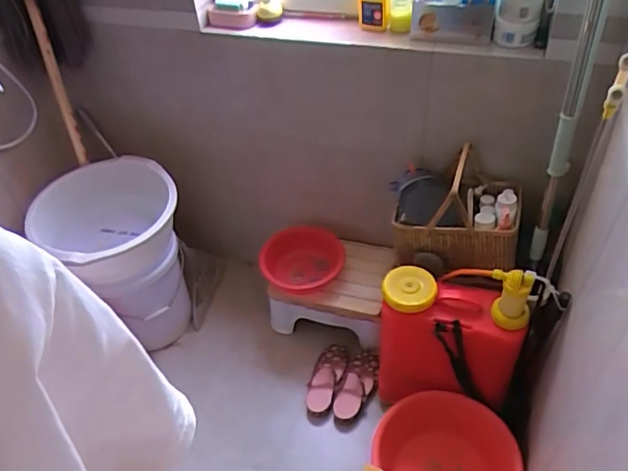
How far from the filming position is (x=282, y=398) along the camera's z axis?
1563 millimetres

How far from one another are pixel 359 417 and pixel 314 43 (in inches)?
40.35

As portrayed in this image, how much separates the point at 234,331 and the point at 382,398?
0.536 m

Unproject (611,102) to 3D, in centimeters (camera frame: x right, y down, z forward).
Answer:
(44.3, -19.9, 79.8)

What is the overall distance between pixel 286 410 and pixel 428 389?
1.344ft

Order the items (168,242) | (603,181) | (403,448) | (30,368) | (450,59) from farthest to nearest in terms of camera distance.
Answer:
(168,242) → (403,448) → (450,59) → (603,181) → (30,368)

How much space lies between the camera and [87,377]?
0.271 m

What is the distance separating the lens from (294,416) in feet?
4.963

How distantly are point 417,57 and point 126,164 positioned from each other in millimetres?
870

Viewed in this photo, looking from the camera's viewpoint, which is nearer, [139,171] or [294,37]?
[294,37]

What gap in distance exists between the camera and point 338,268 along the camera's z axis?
5.183 ft

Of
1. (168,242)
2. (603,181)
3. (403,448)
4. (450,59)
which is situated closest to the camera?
(603,181)

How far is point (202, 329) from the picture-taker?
5.849 feet

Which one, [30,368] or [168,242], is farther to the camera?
[168,242]

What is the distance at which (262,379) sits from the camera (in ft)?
5.313

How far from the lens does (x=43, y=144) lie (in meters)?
1.543

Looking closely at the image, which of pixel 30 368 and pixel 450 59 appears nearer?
pixel 30 368

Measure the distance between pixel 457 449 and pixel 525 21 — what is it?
41.97 inches

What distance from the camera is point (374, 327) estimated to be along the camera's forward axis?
1.593 metres

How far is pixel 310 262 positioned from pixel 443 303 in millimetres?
482

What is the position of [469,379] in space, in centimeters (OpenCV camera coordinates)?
(38.4, 35.5, 132.2)

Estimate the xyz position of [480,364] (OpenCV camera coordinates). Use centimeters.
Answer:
(41.1, 31.7, 132.1)

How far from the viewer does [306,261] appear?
162.6 centimetres
